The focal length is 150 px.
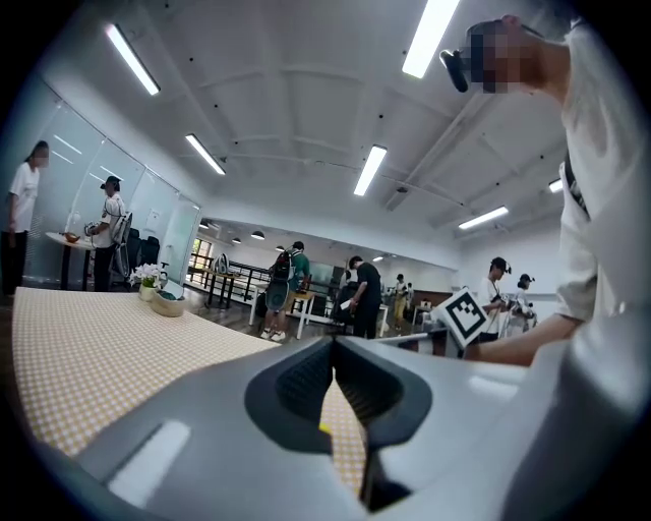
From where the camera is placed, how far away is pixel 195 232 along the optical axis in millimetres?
3517

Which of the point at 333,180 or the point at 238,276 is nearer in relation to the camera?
the point at 238,276

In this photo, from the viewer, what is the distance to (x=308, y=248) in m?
5.472

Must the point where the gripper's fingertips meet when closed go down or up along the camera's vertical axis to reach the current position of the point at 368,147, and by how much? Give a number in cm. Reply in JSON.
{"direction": "up", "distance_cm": 217.9}

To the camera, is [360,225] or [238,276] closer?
[238,276]

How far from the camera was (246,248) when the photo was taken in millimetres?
5526

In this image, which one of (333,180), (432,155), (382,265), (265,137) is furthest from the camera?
(382,265)

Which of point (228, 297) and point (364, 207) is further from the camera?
point (364, 207)

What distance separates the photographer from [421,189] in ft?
7.791

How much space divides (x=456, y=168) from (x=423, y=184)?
0.720 m

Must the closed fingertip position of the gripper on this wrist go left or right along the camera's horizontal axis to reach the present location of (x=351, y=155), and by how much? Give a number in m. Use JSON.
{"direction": "right", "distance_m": 0.483}

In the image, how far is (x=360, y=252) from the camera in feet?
18.167

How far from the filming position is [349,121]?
207.4cm

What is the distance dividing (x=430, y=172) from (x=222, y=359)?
3559mm

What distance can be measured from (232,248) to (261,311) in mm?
3819

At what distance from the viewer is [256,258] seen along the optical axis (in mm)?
5537

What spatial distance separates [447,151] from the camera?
1.802 m

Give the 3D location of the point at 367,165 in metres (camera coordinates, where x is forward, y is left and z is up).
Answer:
(1.991, -0.581, 1.369)

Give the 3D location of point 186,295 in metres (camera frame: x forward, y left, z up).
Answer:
(2.665, 3.140, -0.808)

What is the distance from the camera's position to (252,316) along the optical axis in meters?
2.372

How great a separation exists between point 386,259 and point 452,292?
8.369 feet

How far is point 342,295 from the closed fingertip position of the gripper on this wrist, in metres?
3.110

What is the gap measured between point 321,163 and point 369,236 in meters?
2.253

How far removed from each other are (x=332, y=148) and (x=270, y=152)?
152.6cm

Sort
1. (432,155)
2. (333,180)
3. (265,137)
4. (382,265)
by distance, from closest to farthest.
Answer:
1. (432,155)
2. (265,137)
3. (333,180)
4. (382,265)

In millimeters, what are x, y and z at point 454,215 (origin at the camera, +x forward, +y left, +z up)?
(3334, -3371, 1181)

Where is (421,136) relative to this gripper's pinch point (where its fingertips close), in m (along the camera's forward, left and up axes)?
(1.796, -1.550, 2.091)
